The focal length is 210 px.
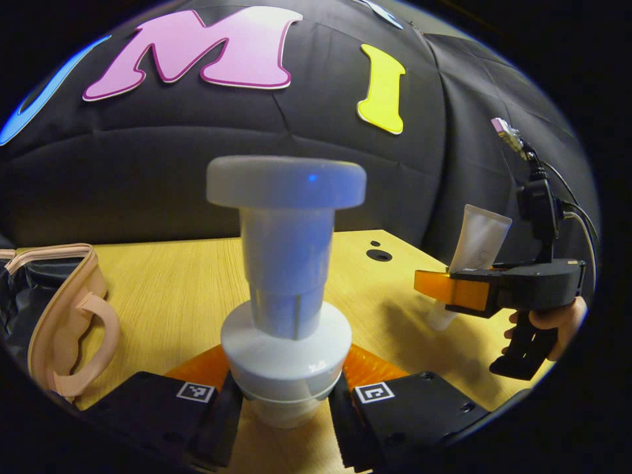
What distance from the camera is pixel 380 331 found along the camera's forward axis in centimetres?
23.0

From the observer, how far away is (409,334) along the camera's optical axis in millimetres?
227

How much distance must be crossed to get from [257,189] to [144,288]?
0.291m

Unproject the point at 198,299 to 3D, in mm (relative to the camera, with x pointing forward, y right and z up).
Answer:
(225, -146, -91)

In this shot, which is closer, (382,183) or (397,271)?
(397,271)

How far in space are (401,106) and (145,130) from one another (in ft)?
1.843

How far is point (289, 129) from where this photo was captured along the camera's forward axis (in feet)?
1.065

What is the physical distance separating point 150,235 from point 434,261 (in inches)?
24.80

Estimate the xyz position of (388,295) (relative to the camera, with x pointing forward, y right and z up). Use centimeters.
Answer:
(30.9, 11.6, -10.4)

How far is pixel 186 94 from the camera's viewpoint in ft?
0.675

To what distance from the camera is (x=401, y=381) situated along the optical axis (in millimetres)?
71

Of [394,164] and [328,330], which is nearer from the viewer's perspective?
[328,330]

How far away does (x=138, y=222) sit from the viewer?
281 millimetres

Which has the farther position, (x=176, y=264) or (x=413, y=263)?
(x=413, y=263)

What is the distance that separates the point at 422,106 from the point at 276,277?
0.690m

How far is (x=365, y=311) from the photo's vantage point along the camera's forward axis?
266 mm

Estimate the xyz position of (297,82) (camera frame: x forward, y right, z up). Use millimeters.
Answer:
(280, -19, 313)

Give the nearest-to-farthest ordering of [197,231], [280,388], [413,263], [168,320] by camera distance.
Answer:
[280,388]
[168,320]
[197,231]
[413,263]

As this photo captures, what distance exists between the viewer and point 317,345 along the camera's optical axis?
7.2cm

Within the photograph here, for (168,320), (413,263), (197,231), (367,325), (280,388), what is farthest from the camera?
(413,263)

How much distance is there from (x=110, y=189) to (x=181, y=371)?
35.7cm

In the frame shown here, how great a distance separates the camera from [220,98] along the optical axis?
0.782ft

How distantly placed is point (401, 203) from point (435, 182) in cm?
21.1
